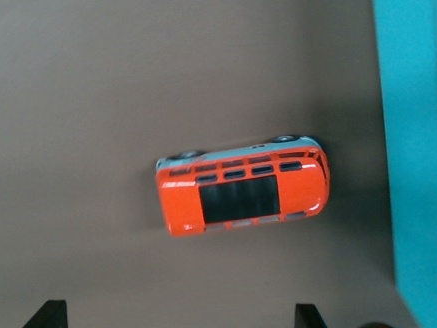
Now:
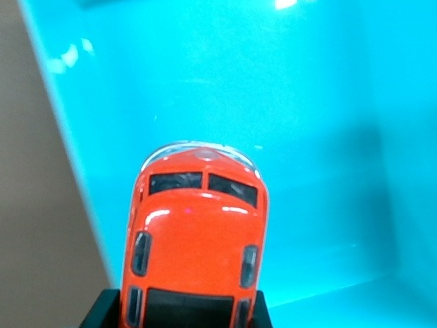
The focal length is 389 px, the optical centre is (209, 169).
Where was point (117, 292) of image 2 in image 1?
on the gripper
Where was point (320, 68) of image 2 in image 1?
out of view
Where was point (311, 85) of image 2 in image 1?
out of view
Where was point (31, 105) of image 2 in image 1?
[287, 30]
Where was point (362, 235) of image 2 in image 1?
out of view
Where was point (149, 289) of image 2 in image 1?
moved
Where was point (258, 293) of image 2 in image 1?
on the gripper
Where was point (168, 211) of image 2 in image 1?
moved
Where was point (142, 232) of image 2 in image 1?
moved
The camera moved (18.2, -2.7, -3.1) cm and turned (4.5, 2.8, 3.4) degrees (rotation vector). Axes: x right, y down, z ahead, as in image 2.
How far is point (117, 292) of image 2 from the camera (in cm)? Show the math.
Same point in image 1: it moves with the camera, so can't triangulate
Estimated depth ≈ 15.5 cm
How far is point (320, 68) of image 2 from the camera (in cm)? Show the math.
Same point in image 1: out of view, so can't triangulate
Estimated depth ≈ 32.3 cm
